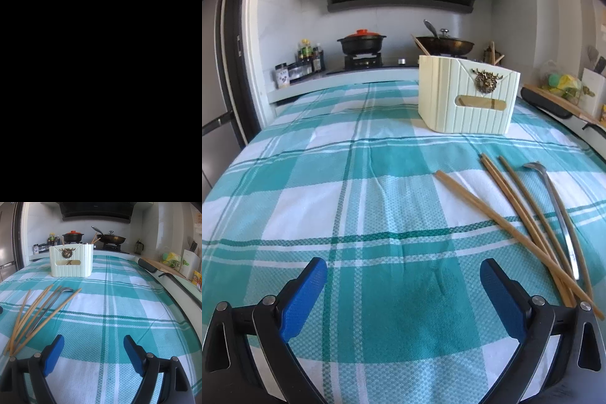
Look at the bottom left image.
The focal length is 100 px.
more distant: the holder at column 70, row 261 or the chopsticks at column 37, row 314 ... holder
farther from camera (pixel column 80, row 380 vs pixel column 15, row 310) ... pixel column 15, row 310
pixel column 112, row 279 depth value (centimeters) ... 35.2
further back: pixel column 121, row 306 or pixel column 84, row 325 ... pixel column 121, row 306
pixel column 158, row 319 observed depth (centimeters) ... 19.5
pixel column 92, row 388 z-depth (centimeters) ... 8.0
